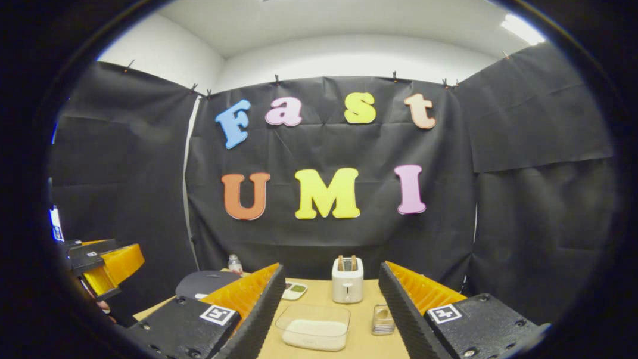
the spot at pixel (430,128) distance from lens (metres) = 1.100
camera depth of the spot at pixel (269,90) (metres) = 1.215
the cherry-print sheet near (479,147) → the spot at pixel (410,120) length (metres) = Can't see any cherry-print sheet.
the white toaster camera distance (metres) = 0.618
